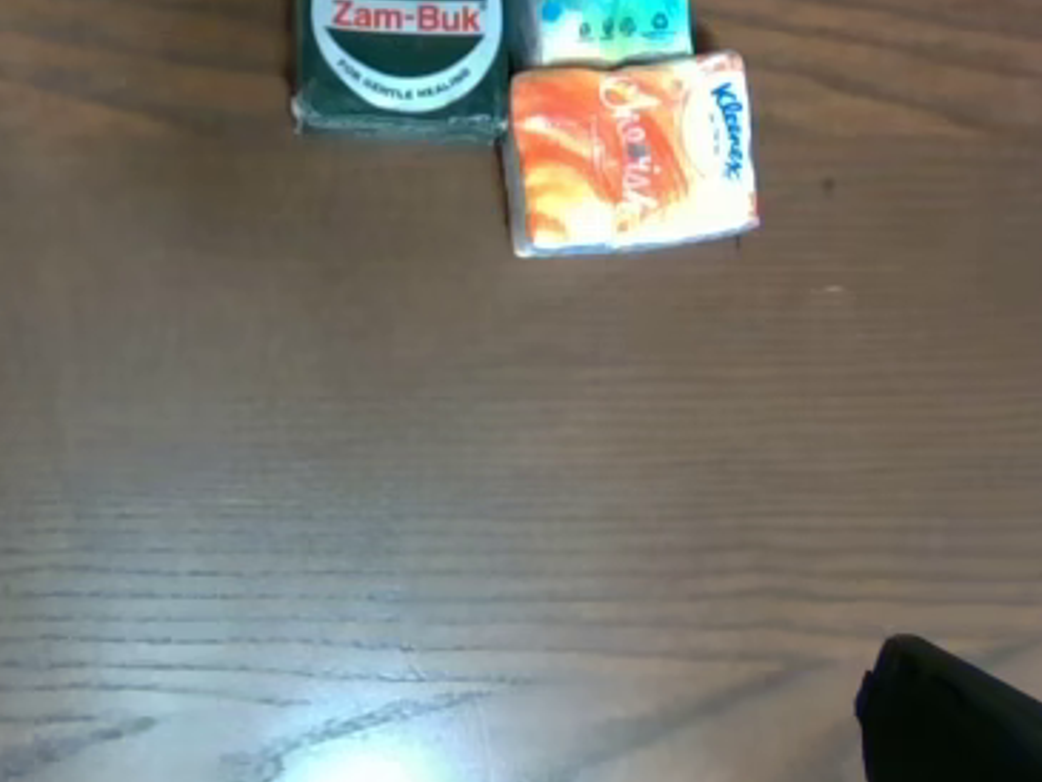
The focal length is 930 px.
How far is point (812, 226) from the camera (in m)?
0.312
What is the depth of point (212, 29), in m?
0.287
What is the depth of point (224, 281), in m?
0.289
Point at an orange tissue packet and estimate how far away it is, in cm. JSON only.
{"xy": [632, 138], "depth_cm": 27.2}
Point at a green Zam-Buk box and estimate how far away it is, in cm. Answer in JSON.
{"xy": [403, 52], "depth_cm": 27.0}
